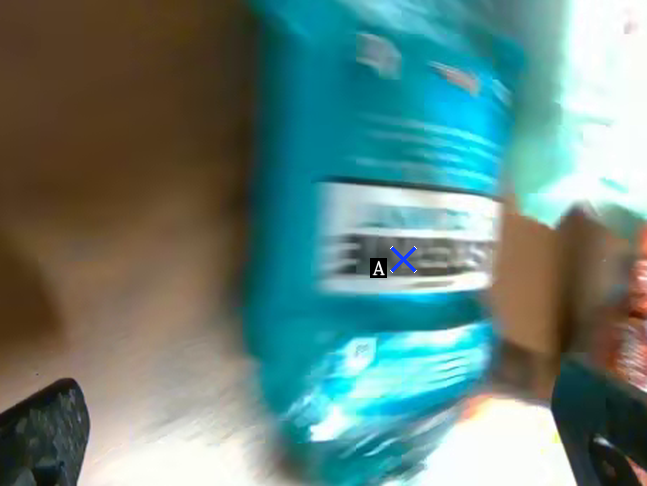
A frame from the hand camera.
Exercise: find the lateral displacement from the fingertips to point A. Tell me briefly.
2.4 cm to the right or so.
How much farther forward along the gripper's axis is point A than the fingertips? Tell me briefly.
About 3.0 cm, forward only.
